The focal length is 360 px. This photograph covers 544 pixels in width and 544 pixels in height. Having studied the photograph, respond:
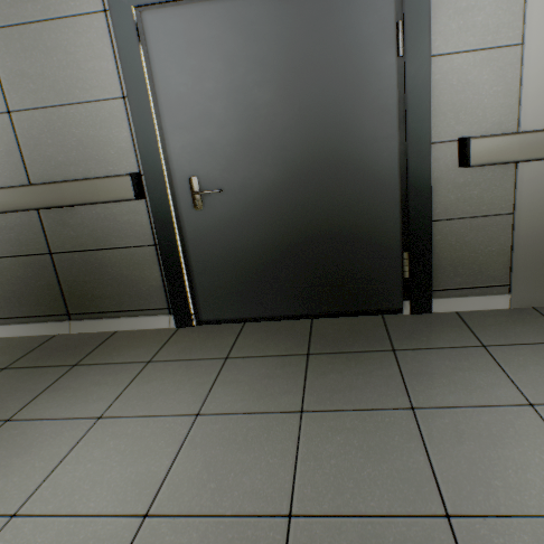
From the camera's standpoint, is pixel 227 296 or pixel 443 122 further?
pixel 227 296

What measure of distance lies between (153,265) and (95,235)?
1.52 ft

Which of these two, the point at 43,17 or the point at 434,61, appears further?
the point at 43,17

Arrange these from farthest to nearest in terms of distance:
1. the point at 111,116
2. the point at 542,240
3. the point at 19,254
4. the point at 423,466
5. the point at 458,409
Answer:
the point at 19,254 → the point at 111,116 → the point at 542,240 → the point at 458,409 → the point at 423,466

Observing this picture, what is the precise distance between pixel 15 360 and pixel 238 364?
5.31ft

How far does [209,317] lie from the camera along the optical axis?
8.92 feet

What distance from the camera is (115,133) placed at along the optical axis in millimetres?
2423

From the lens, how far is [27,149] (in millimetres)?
2557

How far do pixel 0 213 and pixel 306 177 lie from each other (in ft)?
7.17

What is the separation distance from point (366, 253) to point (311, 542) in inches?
65.3

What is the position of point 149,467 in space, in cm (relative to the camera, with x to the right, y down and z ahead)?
(-48, 78, 151)

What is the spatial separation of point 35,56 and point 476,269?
3184 millimetres

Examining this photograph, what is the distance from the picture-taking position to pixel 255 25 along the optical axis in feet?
6.77

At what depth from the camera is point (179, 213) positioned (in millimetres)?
2504

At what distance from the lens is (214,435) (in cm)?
162

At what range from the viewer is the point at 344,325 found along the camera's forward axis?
8.01 ft

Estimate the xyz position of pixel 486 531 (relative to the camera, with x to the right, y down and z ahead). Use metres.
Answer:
(0.64, 0.77, 1.06)

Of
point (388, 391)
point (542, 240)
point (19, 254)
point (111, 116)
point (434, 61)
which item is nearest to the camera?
point (388, 391)

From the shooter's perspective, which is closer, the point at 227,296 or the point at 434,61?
the point at 434,61

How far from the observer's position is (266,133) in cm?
224

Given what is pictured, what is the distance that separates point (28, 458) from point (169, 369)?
2.40ft

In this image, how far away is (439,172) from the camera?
2.16 meters

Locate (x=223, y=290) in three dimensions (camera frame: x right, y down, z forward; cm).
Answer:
(-34, 13, 263)
